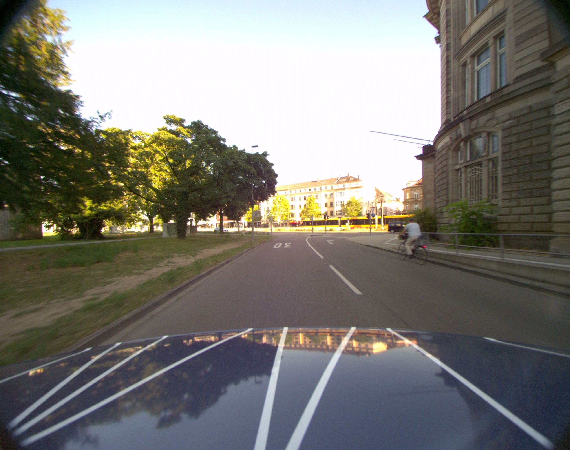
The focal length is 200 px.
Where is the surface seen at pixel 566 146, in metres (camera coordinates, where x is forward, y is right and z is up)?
(6.12, 8.57, 2.47)

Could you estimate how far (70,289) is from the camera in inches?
198

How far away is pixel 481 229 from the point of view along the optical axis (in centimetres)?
890

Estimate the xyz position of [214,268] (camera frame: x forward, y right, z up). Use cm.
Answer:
(750, -269, -153)

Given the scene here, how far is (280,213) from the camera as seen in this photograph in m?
77.3

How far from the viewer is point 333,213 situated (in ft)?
251

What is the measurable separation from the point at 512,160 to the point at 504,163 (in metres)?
0.29

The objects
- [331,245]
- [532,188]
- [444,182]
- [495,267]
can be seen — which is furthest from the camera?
[331,245]

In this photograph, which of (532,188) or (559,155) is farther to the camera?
(532,188)

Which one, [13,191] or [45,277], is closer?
[45,277]

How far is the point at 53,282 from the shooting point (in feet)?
18.2

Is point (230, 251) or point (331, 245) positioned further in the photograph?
point (331, 245)

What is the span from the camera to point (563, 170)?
6.23m

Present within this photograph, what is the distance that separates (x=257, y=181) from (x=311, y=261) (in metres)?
9.71

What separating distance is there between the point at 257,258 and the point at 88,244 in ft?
53.2

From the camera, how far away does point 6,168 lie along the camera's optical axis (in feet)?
22.7

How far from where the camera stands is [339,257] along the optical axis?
32.2ft

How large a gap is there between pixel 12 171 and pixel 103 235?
1850cm

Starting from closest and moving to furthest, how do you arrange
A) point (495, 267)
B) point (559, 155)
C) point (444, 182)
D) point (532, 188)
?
point (495, 267) < point (559, 155) < point (532, 188) < point (444, 182)

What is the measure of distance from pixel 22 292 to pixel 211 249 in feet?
28.8

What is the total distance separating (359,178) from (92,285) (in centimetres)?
8356

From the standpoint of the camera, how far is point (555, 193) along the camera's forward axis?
20.9ft

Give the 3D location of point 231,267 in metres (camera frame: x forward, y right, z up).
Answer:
(8.06, -2.18, -1.64)
